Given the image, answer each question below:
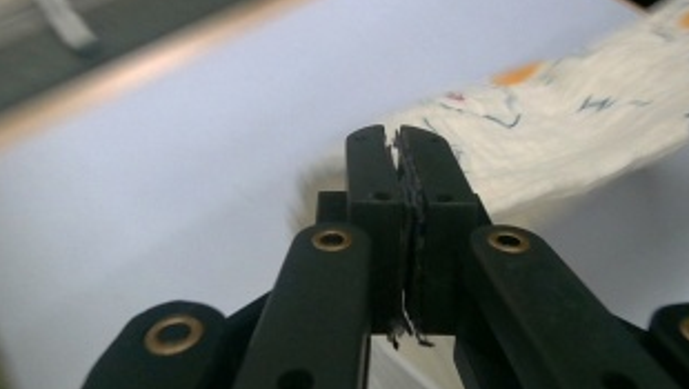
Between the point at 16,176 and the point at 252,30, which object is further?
the point at 252,30

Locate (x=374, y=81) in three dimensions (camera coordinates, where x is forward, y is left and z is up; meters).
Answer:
(0.357, -0.023, 0.085)

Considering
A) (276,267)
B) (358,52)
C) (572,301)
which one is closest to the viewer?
(572,301)

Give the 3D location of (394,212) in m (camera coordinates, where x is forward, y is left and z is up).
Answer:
(0.086, -0.009, -0.003)

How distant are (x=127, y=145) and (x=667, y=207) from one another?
0.35m

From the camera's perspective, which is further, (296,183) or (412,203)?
(296,183)

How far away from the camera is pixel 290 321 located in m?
0.06

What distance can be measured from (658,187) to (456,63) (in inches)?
6.46

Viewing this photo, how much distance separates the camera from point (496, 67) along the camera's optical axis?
0.36m

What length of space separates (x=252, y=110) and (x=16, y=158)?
155mm

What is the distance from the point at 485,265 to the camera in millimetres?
72

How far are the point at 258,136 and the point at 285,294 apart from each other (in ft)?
0.90

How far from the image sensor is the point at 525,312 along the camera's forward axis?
0.203 ft

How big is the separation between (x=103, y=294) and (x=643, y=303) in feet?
0.98

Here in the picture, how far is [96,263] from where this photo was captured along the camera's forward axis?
280 millimetres

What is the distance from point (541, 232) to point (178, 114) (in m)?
0.25

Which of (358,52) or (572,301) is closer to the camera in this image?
(572,301)

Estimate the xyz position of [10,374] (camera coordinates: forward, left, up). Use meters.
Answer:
(0.237, 0.160, -0.086)

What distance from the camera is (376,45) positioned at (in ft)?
1.24

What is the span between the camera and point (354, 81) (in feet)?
1.17

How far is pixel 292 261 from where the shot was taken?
7.3cm

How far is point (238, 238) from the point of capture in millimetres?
288

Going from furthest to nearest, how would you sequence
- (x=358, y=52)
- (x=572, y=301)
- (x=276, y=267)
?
(x=358, y=52)
(x=276, y=267)
(x=572, y=301)
